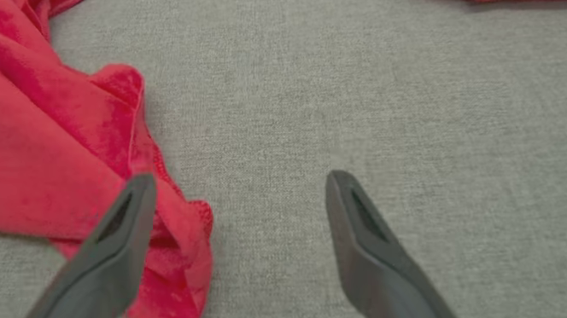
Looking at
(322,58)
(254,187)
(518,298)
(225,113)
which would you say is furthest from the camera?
(322,58)

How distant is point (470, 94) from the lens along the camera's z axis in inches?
7.64

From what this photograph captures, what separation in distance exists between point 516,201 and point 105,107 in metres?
0.160

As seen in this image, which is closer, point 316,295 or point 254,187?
point 316,295

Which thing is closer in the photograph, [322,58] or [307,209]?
[307,209]

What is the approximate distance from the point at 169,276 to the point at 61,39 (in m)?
0.184

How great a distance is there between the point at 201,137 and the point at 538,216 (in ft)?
0.415

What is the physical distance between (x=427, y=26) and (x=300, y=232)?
0.460ft

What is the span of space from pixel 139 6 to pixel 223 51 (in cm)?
8.7

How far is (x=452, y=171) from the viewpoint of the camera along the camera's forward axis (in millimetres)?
168

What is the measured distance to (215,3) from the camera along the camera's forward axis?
261mm

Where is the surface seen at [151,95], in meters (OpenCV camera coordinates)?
(-0.065, -0.031, 0.203)

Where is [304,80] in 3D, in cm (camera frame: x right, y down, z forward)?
(1.0, -3.7, 20.4)

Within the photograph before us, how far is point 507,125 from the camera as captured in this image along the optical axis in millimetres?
182

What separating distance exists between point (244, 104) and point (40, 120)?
86 mm

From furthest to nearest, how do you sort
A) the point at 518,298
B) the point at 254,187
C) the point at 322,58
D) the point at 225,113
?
the point at 322,58
the point at 225,113
the point at 254,187
the point at 518,298

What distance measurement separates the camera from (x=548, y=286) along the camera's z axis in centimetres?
14.2

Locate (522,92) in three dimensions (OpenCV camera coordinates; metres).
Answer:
(0.102, -0.029, 0.194)

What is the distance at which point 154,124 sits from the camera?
190 mm

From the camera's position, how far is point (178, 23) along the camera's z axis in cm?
24.7

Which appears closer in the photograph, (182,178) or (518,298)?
(518,298)

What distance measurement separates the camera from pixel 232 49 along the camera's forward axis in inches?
8.84

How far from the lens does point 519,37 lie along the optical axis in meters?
0.221
